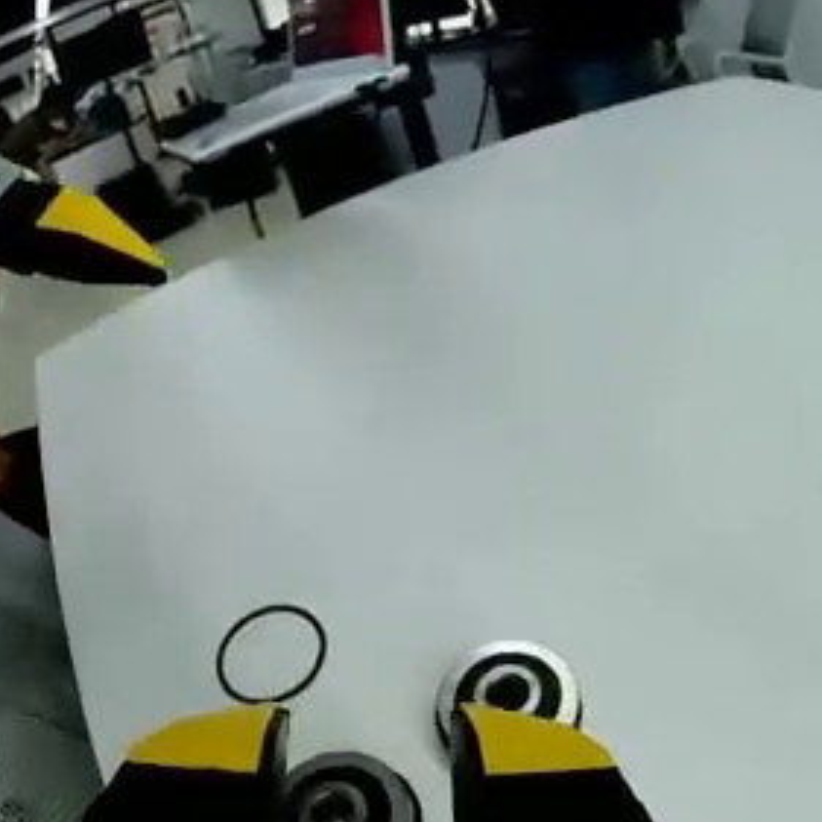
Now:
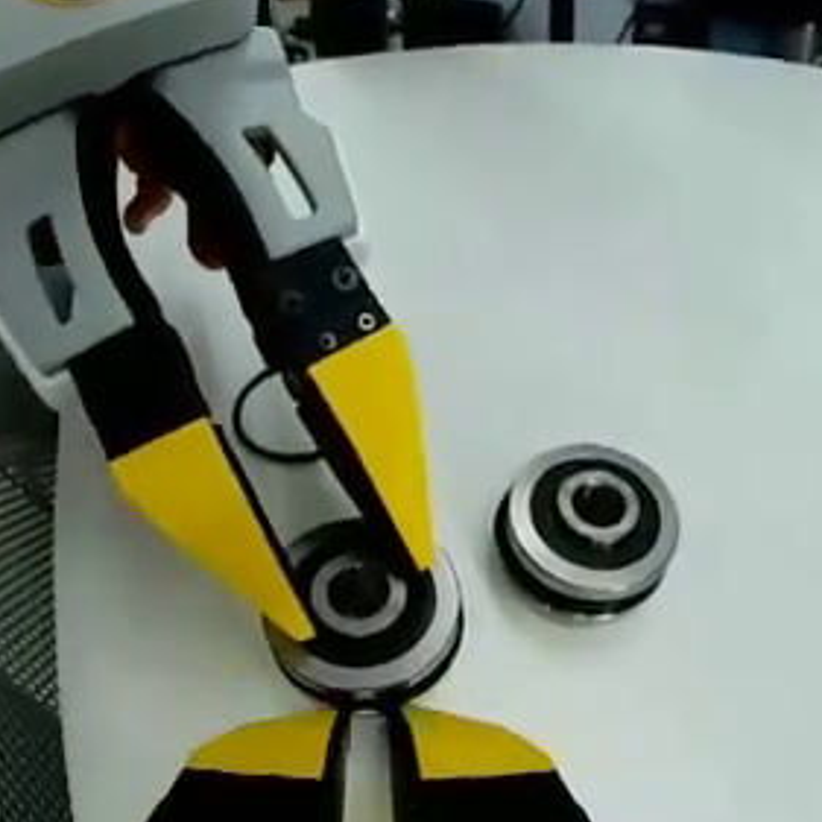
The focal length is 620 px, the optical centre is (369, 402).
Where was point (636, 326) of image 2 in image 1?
[528, 488]
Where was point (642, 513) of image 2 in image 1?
[544, 691]
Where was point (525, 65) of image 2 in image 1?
[387, 211]
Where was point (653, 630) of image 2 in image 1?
hidden
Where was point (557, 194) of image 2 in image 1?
[439, 363]
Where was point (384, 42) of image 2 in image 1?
[268, 178]
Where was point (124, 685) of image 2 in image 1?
out of view
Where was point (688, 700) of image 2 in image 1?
hidden
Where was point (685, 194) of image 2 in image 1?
[558, 316]
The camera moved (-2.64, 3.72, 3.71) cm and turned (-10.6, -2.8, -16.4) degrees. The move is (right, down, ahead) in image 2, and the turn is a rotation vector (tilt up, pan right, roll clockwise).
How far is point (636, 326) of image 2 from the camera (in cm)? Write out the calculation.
Match in image 1: (528, 488)
Lens distortion: too large to triangulate
Depth by eye ≈ 21.2 cm
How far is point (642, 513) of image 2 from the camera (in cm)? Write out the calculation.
Match in image 1: (544, 691)
Lens distortion: too large to triangulate
Depth by eye ≈ 13.4 cm
